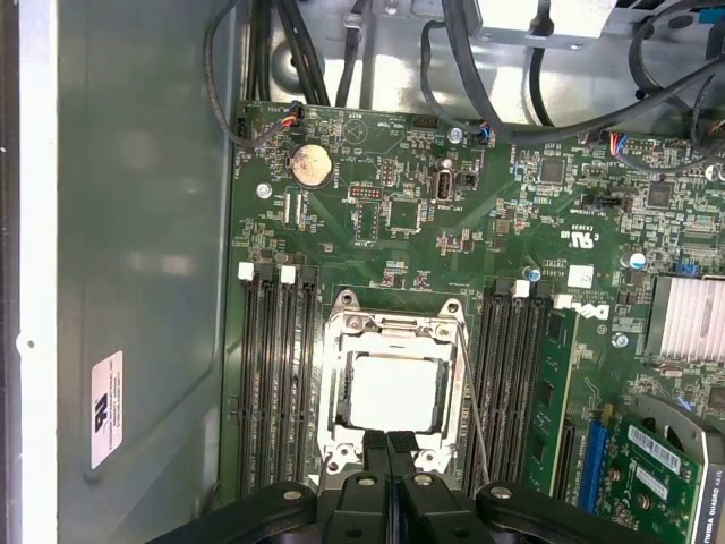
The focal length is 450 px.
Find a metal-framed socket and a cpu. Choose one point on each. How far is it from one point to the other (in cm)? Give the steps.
Metal-framed socket: pixel (341, 387), depth ≈ 24.3 cm
Cpu: pixel (393, 393), depth ≈ 23.7 cm
Offset across the image ≈ 2.8 cm
Depth offset = 24.3 − 23.7 = 0.6 cm
Total distance = √(offset across the image² + depth offset²) = √(2.8² + 0.6²) = 2.9 cm
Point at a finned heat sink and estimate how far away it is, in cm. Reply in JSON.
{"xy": [685, 317], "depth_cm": 23.3}
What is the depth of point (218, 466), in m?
0.250
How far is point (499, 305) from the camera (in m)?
0.236
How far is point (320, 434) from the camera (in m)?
0.247
